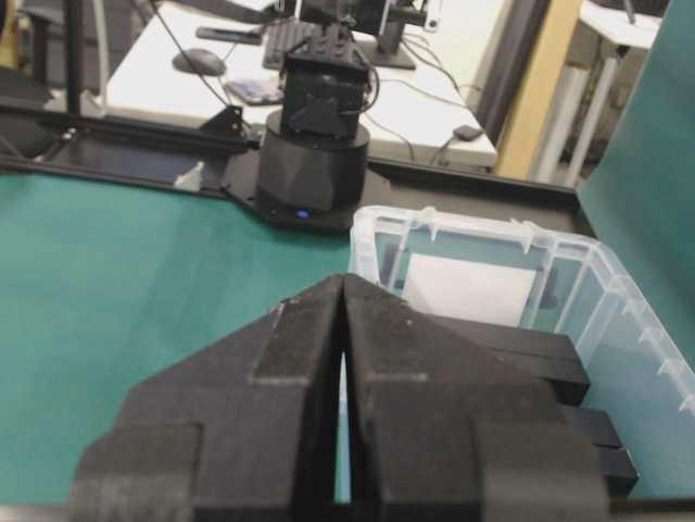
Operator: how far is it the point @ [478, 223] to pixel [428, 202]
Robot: My estimate is 37.1 cm.
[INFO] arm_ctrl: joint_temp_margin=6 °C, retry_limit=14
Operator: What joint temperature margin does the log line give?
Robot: The log line gives a joint temperature margin of 6 °C.
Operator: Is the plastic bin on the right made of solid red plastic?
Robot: No, it's clear plastic.
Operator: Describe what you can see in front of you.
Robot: Your dark gripper fingers point out over a green surface, with a clear plastic bin holding black box-shaped items on the right. Behind it, a black robot base is mounted by a dark metal rail. In the background there is a white desk with a mouse, a keyboard and cables.
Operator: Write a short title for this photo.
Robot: Gripper view of a green robot workspace
